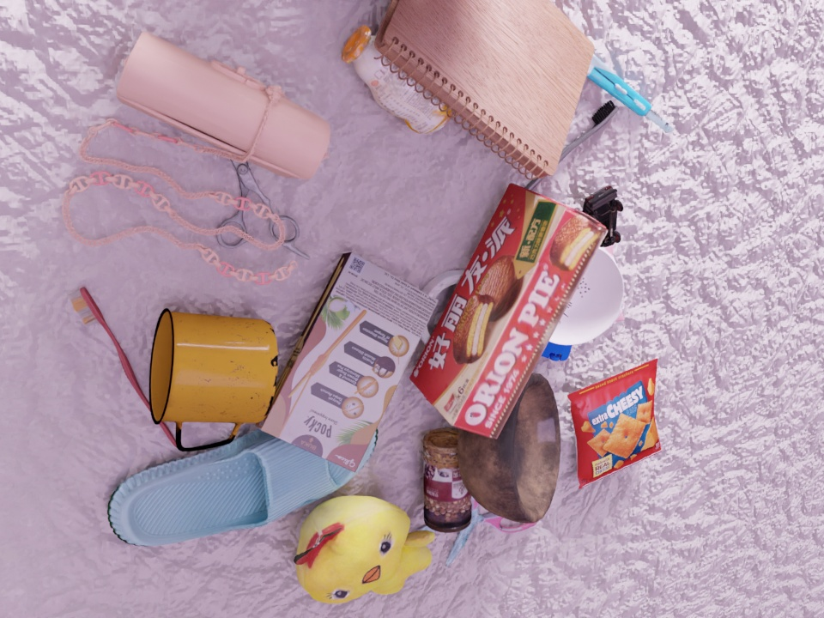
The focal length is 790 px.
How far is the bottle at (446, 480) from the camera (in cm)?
89.2
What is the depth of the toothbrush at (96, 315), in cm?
72.3
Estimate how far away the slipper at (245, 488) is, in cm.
78.9
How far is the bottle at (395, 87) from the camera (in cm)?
70.7
